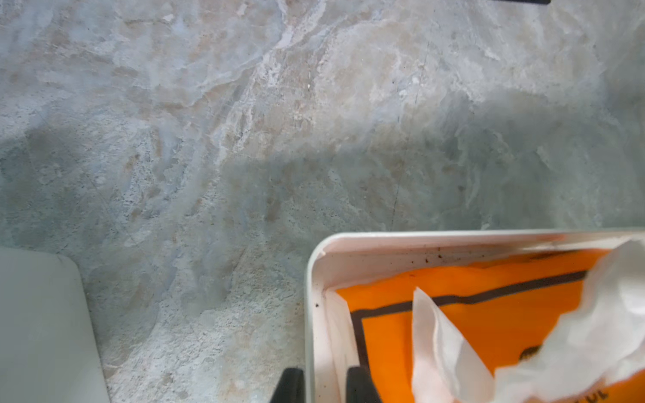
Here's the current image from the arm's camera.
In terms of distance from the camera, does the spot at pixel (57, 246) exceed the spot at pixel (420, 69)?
nope
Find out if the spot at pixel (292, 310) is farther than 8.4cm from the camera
yep
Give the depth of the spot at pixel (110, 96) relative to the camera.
20.4cm
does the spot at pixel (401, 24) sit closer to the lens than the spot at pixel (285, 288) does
nope
